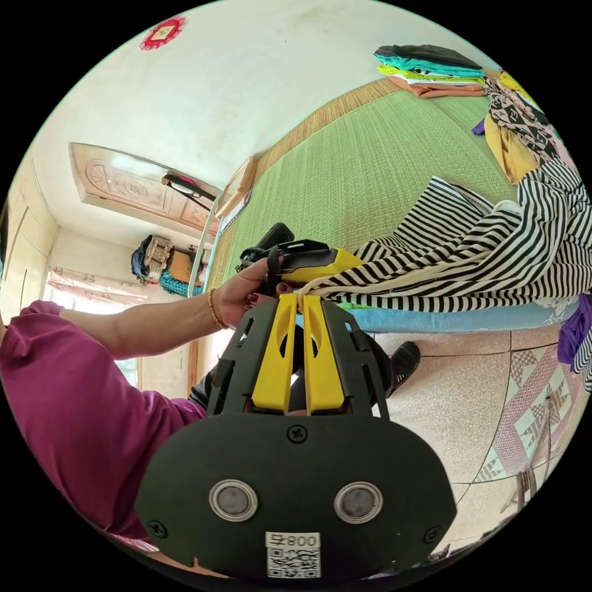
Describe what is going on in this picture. Someone in a purple top is using black and yellow grippers to handle a striped garment at the edge of a bed in a bright room.
Which object has the greater depth, the spot at pixel (349, 361) or the spot at pixel (405, 359)? The spot at pixel (405, 359)
Is the spot at pixel (290, 205) in excess of 40 centimeters from the lens? Answer yes or no. Yes
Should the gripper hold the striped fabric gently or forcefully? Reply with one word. Gently
Which is farther out, the spot at pixel (216, 309) or the spot at pixel (233, 400)? The spot at pixel (216, 309)
Of the spot at pixel (232, 268) and the green mat at (345, 166), which lies nearer to the camera? The green mat at (345, 166)
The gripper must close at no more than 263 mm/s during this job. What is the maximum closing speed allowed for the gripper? 263 mm/s
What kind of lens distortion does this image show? It has a strong fisheye distortion, with a round view surrounded by black.
